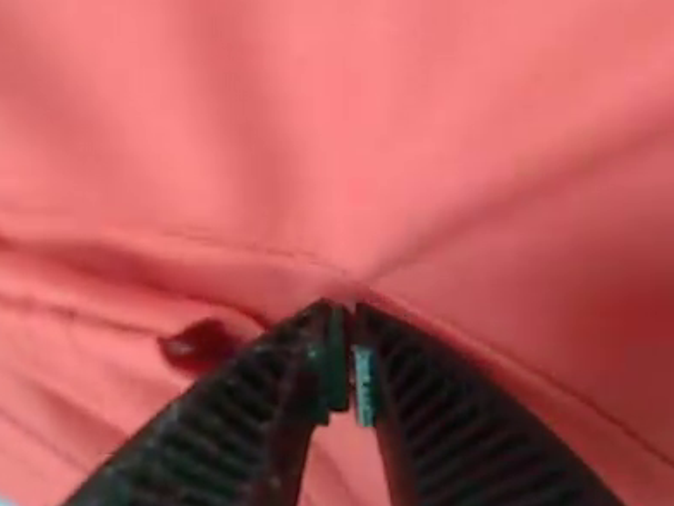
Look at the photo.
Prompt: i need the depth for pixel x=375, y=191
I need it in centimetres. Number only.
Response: 12

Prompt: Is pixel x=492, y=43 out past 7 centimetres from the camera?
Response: yes

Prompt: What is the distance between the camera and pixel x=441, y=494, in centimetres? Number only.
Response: 9

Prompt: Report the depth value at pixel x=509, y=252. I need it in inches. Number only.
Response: 5

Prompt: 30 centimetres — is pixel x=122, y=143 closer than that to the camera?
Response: yes

